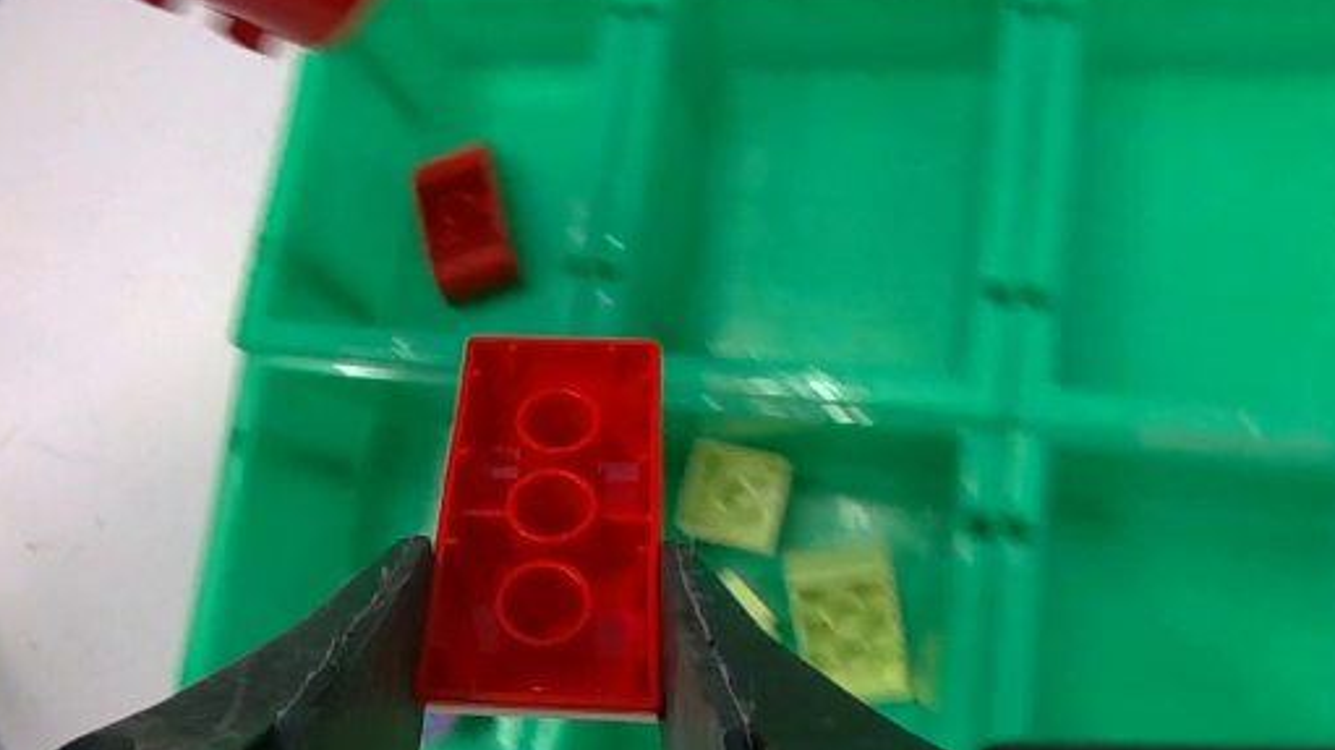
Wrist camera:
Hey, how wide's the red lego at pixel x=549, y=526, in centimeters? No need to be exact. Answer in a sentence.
The physical width of the red lego at pixel x=549, y=526 comes out to 3 cm.
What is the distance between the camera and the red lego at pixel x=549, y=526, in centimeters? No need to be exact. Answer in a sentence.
The picture puts the red lego at pixel x=549, y=526 at a depth of 15 cm.
